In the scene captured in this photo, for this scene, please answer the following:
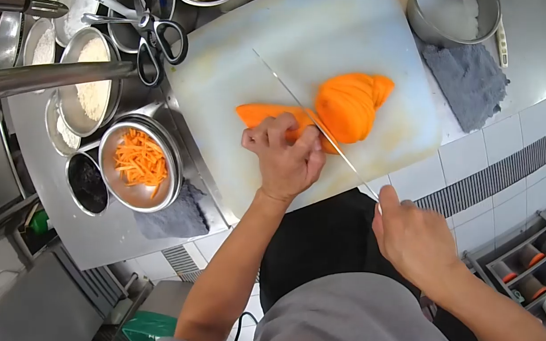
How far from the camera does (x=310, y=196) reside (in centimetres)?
46.3

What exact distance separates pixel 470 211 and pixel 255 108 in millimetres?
1508

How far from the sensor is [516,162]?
119.9cm

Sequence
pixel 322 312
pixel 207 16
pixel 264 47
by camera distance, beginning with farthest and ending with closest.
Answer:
pixel 207 16 → pixel 264 47 → pixel 322 312

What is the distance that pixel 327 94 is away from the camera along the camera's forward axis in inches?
15.08

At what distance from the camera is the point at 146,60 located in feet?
1.11

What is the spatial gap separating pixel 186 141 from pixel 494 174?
1.62 m

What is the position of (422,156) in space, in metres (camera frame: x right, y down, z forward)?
(0.248, -0.022, 0.409)

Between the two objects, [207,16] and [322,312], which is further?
[207,16]

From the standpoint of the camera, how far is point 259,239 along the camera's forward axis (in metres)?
0.39

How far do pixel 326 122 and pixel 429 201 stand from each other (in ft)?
4.09

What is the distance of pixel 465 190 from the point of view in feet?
4.16

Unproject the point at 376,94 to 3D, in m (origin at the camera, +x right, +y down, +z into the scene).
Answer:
(0.151, -0.112, 0.371)

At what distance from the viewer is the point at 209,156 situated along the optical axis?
45.8 cm

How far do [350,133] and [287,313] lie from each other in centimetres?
28.8

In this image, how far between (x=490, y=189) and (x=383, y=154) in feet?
4.53

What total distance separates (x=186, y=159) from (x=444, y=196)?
54.16 inches

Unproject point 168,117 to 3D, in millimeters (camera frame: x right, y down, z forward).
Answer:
(-200, -94, 483)

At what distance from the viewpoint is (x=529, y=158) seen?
46.94 inches

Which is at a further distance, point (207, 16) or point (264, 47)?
point (207, 16)

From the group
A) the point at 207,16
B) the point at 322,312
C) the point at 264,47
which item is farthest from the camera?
the point at 207,16

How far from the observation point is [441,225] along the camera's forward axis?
0.881ft
